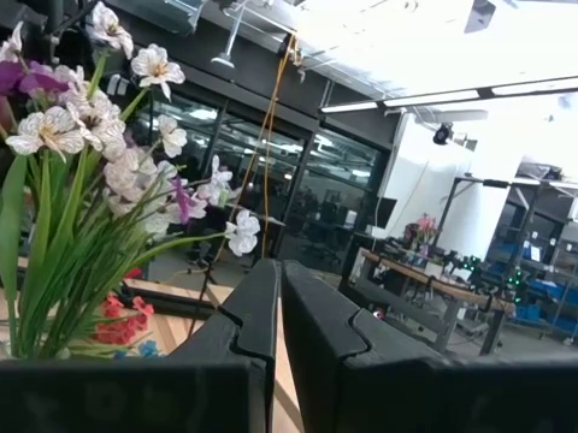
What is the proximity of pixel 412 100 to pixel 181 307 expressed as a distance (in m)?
3.344

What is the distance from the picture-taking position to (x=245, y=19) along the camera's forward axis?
3.888 meters

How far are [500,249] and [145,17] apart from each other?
444.7 cm

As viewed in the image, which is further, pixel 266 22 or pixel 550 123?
pixel 550 123

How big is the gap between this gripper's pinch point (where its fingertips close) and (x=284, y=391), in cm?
25.0

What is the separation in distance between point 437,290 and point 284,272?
332.8cm

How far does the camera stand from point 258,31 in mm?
4115

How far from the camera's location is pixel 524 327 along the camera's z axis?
482.0cm

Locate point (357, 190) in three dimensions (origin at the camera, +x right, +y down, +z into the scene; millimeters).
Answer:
(845, -329, 5083)

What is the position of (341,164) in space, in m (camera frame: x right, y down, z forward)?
(0.631, -0.646, 4.925)

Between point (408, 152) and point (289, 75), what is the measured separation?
5.684ft

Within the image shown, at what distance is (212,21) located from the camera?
396.6 centimetres

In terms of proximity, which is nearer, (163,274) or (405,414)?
(405,414)

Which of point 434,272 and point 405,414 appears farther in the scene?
point 434,272

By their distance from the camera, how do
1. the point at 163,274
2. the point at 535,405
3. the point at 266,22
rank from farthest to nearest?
the point at 266,22 > the point at 163,274 > the point at 535,405

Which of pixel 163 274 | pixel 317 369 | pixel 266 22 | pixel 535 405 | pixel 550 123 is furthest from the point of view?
pixel 550 123

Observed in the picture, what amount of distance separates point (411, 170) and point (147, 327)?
4667 millimetres

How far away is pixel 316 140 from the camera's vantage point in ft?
15.560

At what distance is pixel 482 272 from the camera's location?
3.348 metres

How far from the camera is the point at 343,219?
503.4 centimetres

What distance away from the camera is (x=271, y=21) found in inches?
149.69

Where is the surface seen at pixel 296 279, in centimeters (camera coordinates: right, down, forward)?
(0.2, 1.5, 9.2)

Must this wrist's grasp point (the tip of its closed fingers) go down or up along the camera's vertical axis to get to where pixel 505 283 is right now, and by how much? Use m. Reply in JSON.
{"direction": "down", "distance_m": 0.516}

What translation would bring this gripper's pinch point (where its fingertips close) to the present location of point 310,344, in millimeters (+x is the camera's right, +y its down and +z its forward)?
(5, 8, -31)

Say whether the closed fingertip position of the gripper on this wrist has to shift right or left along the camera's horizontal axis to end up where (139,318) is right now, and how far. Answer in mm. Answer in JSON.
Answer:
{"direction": "left", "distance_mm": 231}

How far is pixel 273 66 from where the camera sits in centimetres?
440.0

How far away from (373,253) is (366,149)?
5.568 feet
